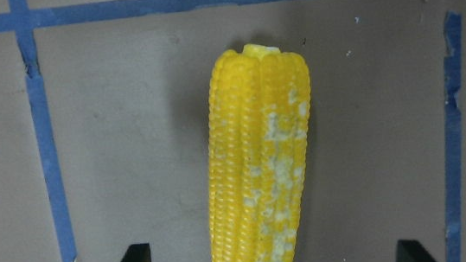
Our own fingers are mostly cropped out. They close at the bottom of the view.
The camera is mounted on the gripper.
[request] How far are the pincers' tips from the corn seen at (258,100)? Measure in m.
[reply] 0.07
